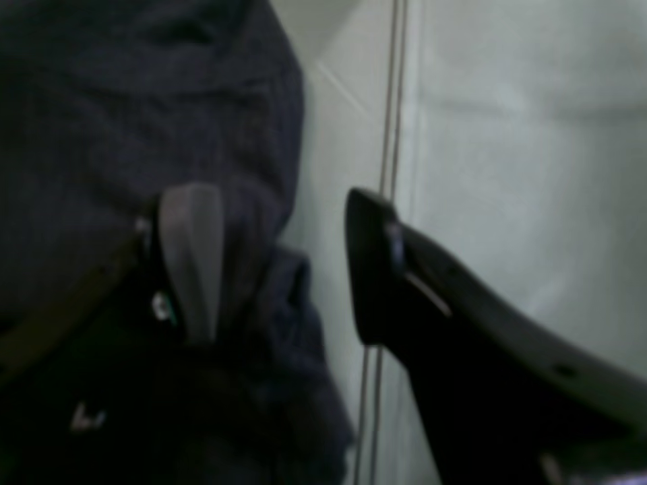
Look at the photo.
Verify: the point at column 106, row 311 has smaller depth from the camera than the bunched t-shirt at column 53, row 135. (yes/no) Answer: Yes
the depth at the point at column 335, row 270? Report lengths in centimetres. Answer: Maybe 18.5 cm.
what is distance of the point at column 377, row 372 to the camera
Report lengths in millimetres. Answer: I'd say 175 mm.
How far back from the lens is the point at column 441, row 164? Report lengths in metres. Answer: About 0.202 m.
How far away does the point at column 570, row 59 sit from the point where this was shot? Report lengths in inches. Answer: The point at column 570, row 59 sits about 8.6 in away.
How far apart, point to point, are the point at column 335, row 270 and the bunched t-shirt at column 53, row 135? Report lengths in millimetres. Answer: The distance is about 168 mm.
